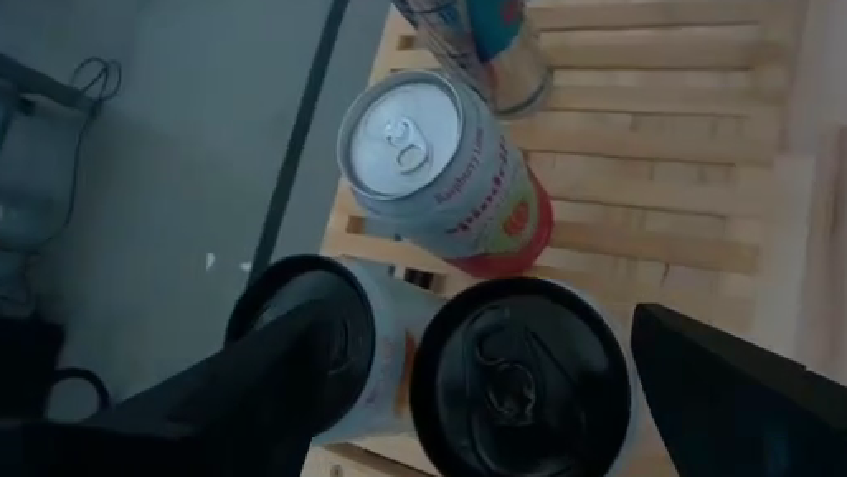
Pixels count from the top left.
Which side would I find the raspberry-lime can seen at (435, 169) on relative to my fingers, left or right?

left

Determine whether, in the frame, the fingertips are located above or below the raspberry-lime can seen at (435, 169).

below

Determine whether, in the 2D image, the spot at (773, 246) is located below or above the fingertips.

above

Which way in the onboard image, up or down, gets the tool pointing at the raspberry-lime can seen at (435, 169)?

up

